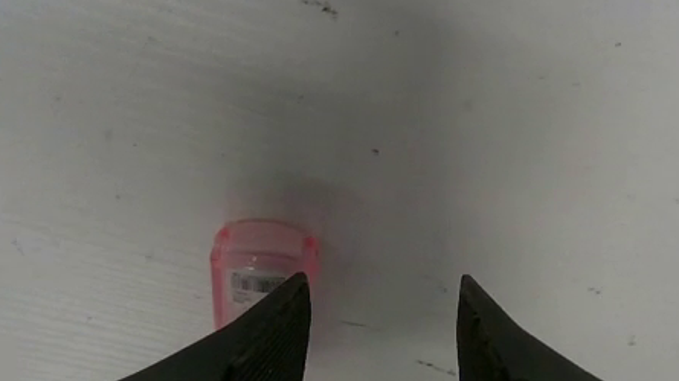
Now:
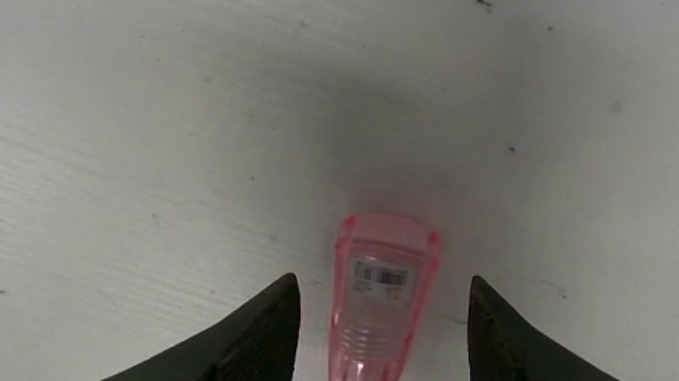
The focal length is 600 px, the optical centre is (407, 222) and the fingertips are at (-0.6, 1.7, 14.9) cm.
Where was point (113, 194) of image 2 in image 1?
out of view
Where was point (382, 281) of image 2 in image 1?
[260, 289]
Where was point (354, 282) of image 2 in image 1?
[233, 294]
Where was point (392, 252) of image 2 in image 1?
[269, 260]
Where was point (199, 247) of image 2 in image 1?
[69, 272]
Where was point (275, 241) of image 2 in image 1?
[150, 259]
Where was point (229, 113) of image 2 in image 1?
[84, 131]
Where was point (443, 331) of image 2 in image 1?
[333, 335]
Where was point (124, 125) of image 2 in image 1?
out of view
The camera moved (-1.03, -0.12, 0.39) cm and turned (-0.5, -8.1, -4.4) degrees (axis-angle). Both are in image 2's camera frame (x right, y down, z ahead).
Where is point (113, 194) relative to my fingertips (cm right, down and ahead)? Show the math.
Match in image 1: out of view, so can't triangulate
Estimated depth: about 15.8 cm
Right of the camera = (x - centre x) * depth / focal length = (113 - 407) * 15.8 / 600 = -7.7 cm
Down from the camera = (y - centre y) * depth / focal length = (194 - 222) * 15.8 / 600 = -0.7 cm
From the fingertips = (right, down, depth) - fingertips = (-7.7, -0.7, 15.8) - (-0.6, 1.7, 14.9) = (-7.1, -2.4, 0.9) cm
Would closing now pinch that exact spot? no
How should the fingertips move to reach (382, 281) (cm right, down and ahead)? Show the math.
Match in image 1: (260, 289)
Lens distortion: small
With the camera's turn undone = (260, 289) rotated by (0.5, 8.1, 4.4) degrees = (343, 274)
Disparity in x = 343 - 382 = -39 px
Pixels from centre = 343 - 407 = -64 px
Depth = (focal length * move right - pixels from centre * move ahead) / disparity = (600 * (-1.03) - (-64) * 0.39) / (-39) = (-618 - (-24.96)) / (-39) = -593.04 / (-39) = 15.2 cm
Right of the camera = (x - centre x) * depth / focal length = (382 - 407) * 15.2 / 600 = -0.6 cm
Down from the camera = (y - centre y) * depth / focal length = (281 - 222) * 15.2 / 600 = 1.5 cm
From the fingertips = (right, down, depth) - fingertips = (-0.6, 1.5, 15.2) - (-0.6, 1.7, 14.9) = (0.0, -0.2, 0.3) cm
Would closing now pinch that exact spot? yes
